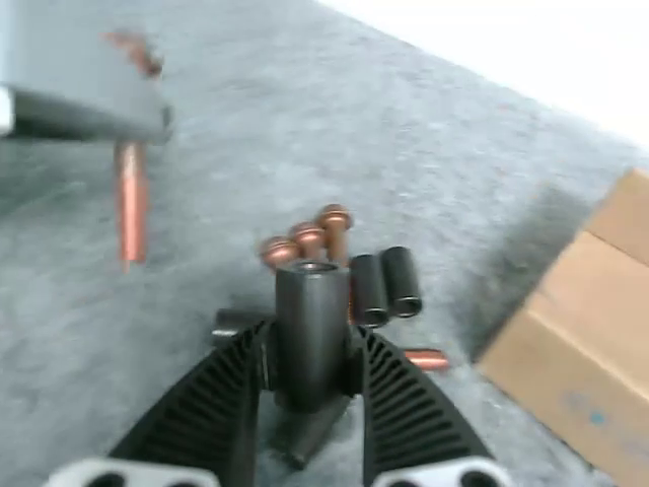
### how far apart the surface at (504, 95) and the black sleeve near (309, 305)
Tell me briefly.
Straight line: 34.3cm.

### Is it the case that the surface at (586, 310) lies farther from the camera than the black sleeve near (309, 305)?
Yes

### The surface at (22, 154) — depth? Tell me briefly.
24.7cm.

